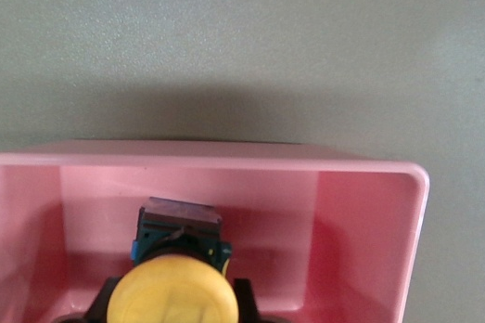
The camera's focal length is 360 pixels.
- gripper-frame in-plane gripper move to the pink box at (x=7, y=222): 2.3 in left, then 1.8 in up
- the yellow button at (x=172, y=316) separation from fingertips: 2.2 in
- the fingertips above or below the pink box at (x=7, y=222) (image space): below
